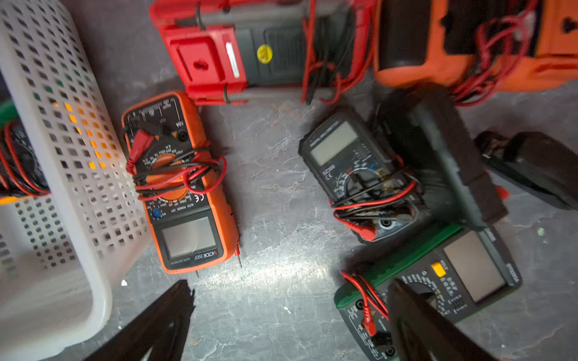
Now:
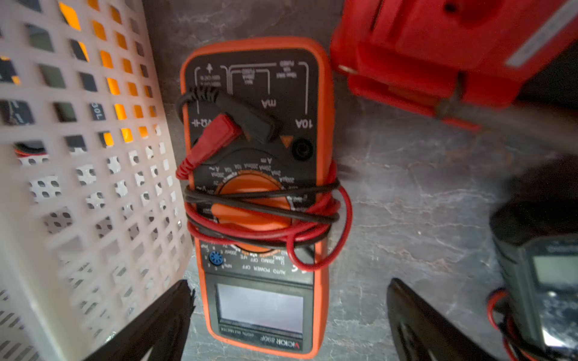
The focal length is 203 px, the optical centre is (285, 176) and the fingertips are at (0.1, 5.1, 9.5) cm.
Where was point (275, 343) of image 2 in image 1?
[203, 257]
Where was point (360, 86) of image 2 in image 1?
[200, 101]
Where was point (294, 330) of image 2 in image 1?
[211, 245]
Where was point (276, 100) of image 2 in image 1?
[165, 118]
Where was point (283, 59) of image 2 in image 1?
[164, 100]
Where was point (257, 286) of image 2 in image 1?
[182, 221]
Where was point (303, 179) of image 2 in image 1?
[187, 149]
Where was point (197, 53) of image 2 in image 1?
[128, 109]
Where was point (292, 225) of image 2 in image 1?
[185, 171]
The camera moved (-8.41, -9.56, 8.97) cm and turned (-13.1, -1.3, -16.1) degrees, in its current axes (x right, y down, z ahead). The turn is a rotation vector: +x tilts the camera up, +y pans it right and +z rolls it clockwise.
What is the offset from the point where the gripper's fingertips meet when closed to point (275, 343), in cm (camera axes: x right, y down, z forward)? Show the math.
Match in image 1: (203, 257)
Lens distortion: small
Corrected for the turn = (203, 257) rotated by (13.1, 1.3, 16.1) degrees = (200, 184)
Shift in y = 184 - 343 = -159 px
Pixels from centre = 184 - 176 = 8 px
Depth = (focal length * move down - pixels from centre * move ahead) / shift = (203 * (-9.56) - 8 * 8.97) / (-159) = (-1940.68 - 71.76) / (-159) = -2012.44 / (-159) = 12.7 cm
Right of the camera ≈ -0.7 cm
Down from the camera ≈ 9.8 cm
From the fingertips = (right, down, depth) - fingertips = (-0.7, 9.8, 12.7) - (0.1, 5.1, 9.5) = (-0.8, 4.7, 3.2) cm
Between the fingers? no
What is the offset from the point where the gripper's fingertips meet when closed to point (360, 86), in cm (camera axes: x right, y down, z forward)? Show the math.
Match in image 1: (200, 101)
Lens distortion: small
Corrected for the turn = (200, 101) rotated by (13.1, 1.3, 16.1) degrees = (228, 20)
Shift in x = 228 - 360 = -132 px
Pixels from centre = 228 - 285 = -57 px
Depth = (focal length * move right - pixels from centre * move ahead) / shift = (203 * (-8.41) - (-57) * 8.97) / (-132) = (-1707.23 - (-511.29)) / (-132) = -1195.94 / (-132) = 9.1 cm
Right of the camera ≈ 3.4 cm
Down from the camera ≈ -3.8 cm
From the fingertips = (right, down, depth) - fingertips = (3.4, -3.8, 9.1) - (0.1, 5.1, 9.5) = (3.3, -8.9, -0.4) cm
Between the fingers? no
